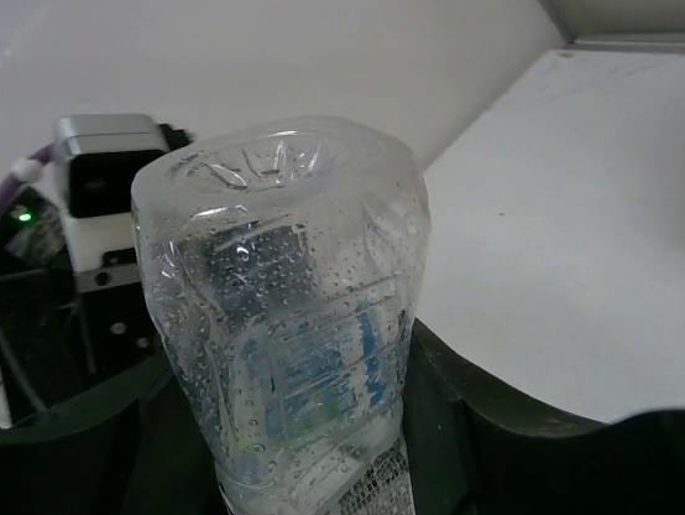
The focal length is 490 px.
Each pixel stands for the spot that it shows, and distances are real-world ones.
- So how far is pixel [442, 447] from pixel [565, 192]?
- approx 513 millimeters
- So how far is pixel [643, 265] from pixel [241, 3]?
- approx 589 millimeters
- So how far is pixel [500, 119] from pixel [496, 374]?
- approx 427 millimeters
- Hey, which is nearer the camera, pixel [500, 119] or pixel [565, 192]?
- It looks like pixel [565, 192] is nearer.
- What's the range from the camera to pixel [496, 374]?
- I'd estimate 448 millimeters.
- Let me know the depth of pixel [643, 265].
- That's 413 millimeters.
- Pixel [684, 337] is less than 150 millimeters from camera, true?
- No.
